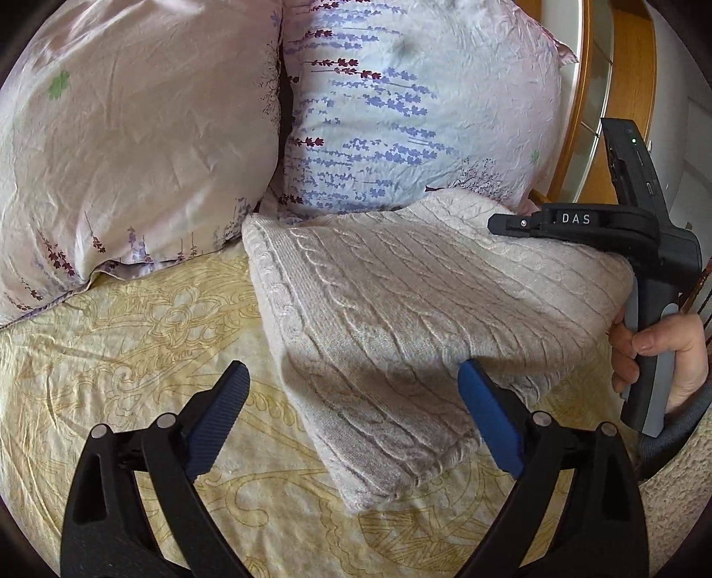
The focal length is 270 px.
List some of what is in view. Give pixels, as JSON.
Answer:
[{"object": "beige cable-knit sweater", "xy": [401, 311]}, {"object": "yellow patterned bedspread", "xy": [111, 356]}]

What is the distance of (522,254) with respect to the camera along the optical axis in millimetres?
178

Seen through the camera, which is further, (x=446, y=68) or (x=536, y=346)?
(x=446, y=68)

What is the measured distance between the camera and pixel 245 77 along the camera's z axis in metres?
0.164

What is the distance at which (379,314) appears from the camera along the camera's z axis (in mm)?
128

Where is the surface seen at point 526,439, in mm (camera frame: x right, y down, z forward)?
(51, 44, 60)

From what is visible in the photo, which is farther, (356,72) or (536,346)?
(356,72)

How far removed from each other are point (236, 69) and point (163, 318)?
211 mm

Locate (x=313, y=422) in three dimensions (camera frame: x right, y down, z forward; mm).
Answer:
(-17, 54, 103)

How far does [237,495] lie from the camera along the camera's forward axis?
0.098 meters

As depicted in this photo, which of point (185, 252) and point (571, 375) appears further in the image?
point (185, 252)

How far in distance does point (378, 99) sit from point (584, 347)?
26.2cm

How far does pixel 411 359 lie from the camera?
0.114 m

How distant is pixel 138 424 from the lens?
111 mm

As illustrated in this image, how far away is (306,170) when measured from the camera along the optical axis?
0.851 ft

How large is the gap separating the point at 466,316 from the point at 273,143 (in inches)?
8.85

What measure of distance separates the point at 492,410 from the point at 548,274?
125 millimetres

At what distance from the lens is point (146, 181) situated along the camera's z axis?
0.516ft
